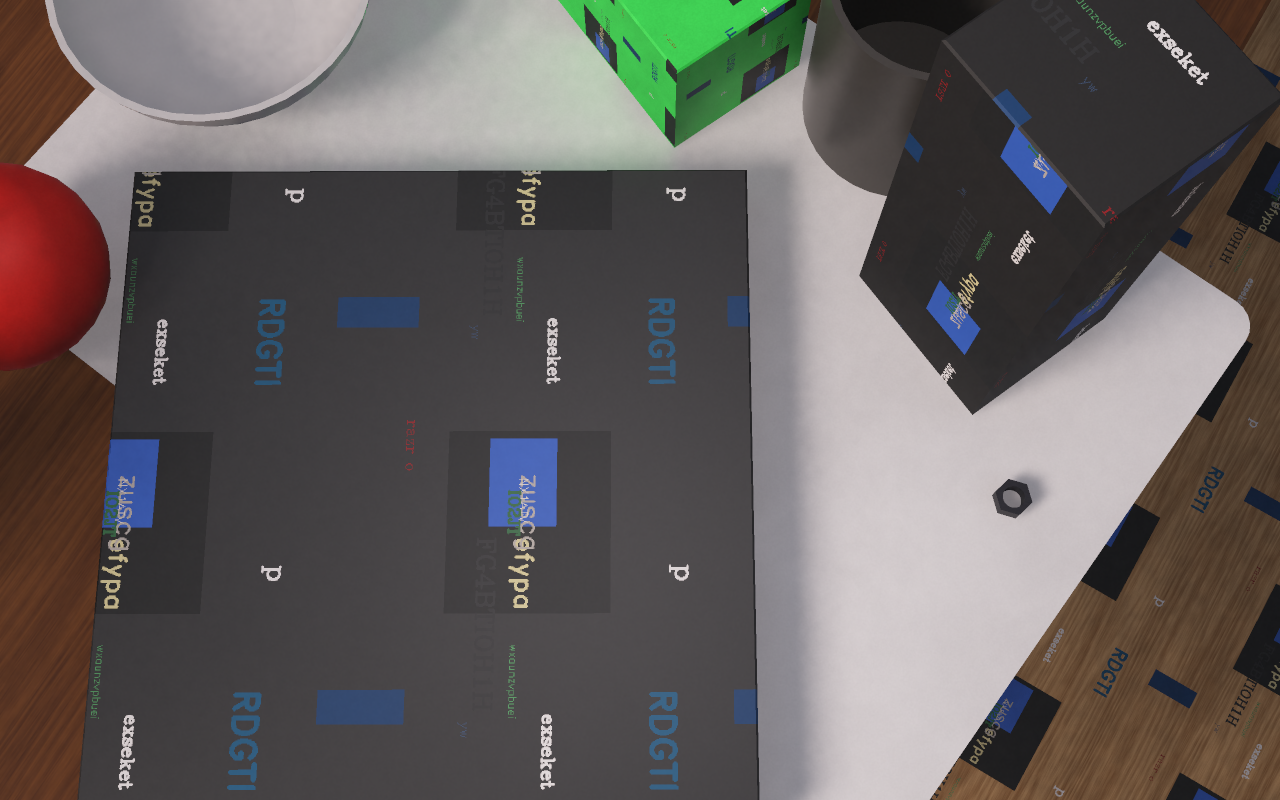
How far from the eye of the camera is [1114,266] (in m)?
0.546

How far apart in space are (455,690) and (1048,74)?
30.1cm

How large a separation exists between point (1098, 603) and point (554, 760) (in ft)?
3.519

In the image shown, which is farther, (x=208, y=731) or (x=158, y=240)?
(x=158, y=240)

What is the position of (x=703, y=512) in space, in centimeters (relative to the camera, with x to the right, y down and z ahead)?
(2.4, 4.2, 61.8)

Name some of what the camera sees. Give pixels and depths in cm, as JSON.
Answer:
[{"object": "box", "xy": [1053, 175], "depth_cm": 46.9}]

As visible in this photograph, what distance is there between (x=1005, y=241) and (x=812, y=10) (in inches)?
8.56

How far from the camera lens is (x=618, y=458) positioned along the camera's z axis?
62.4cm

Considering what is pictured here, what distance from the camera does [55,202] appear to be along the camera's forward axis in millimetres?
615

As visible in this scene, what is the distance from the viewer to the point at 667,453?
62.4 cm

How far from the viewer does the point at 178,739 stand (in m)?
0.596

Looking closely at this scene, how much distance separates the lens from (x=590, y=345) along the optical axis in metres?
0.636

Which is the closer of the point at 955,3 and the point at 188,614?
the point at 188,614

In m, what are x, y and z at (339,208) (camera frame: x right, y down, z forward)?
(-0.120, -0.076, 0.653)

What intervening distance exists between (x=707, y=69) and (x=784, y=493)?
16.8 centimetres

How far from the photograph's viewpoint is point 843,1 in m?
0.657

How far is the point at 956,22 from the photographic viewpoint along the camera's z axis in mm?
682
